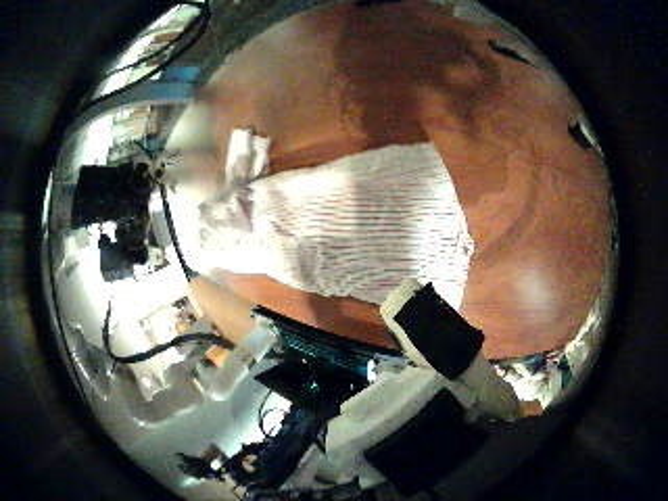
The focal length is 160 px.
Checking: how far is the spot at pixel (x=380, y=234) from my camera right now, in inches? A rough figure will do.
Approximately 7 inches.

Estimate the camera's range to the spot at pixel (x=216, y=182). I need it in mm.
Depth: 296 millimeters.

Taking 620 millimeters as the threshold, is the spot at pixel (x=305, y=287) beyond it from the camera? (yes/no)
No

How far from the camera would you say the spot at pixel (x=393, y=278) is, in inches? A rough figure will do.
Roughly 7 inches.

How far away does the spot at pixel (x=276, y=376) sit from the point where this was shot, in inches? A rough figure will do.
18 inches, roughly.

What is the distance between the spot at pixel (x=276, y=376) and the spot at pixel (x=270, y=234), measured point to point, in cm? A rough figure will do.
~56 centimeters

